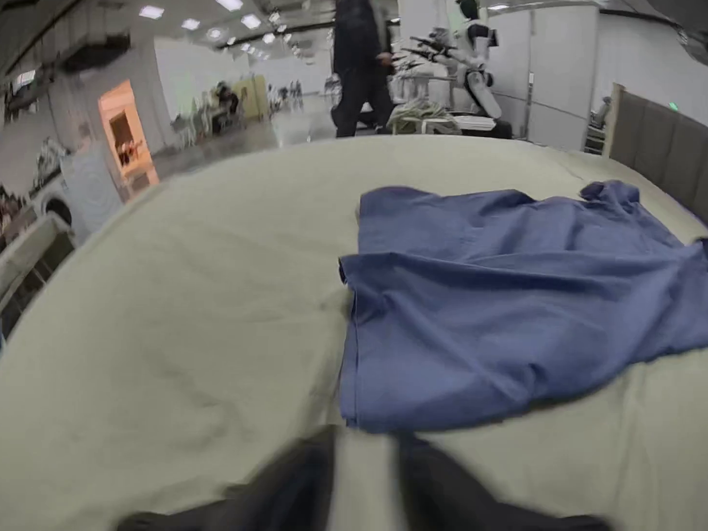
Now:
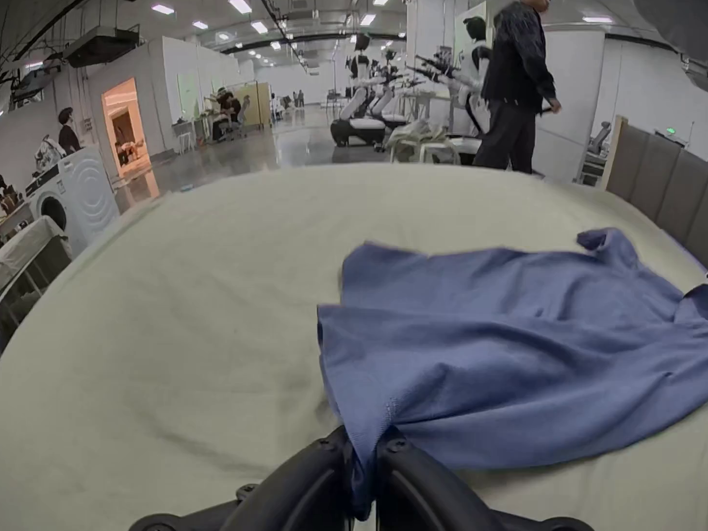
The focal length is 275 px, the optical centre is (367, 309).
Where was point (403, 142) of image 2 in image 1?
[404, 119]
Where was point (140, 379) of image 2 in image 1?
[149, 329]
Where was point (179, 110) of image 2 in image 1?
[177, 108]
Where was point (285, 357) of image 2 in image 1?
[302, 290]
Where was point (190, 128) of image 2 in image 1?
[189, 124]
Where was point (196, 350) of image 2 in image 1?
[208, 294]
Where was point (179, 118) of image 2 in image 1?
[177, 115]
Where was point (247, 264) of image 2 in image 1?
[259, 219]
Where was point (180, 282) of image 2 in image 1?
[190, 242]
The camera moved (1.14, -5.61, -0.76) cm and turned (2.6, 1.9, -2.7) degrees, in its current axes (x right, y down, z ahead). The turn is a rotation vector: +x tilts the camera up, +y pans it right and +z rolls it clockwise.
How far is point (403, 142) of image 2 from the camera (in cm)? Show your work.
In image 1: (404, 119)
Lens distortion: too large to triangulate
Estimated depth ≈ 126.0 cm
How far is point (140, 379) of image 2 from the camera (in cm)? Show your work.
In image 1: (149, 329)
Lens distortion: too large to triangulate
Estimated depth ≈ 22.8 cm
